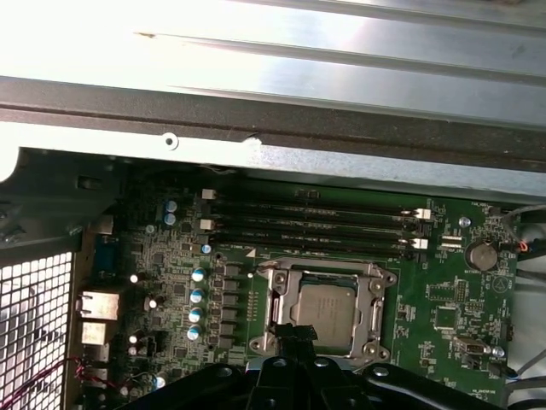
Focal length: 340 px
Find the depth of the cpu at (328,313).
[a] 117 mm [b] 167 mm [c] 237 mm
[c] 237 mm
how far away is the spot at (8,223) from the camera in this shot
[a] 485 mm [b] 243 mm [c] 121 mm [d] 61 mm
[c] 121 mm
Estimate the camera's range to the spot at (330,73).
[a] 389 mm [b] 182 mm [c] 266 mm [d] 124 mm
[c] 266 mm
How far is the spot at (147,211) from where the picture was taken?
[a] 240 mm [b] 462 mm
[a] 240 mm
Estimate how far the spot at (26,252) lies from the cpu at (328,313) in the physical scene.
[a] 184 mm [b] 914 mm [c] 314 mm [d] 536 mm
[a] 184 mm
Quick one: depth of the spot at (217,118)?
[a] 343 mm [b] 661 mm [c] 92 mm [d] 178 mm
[c] 92 mm
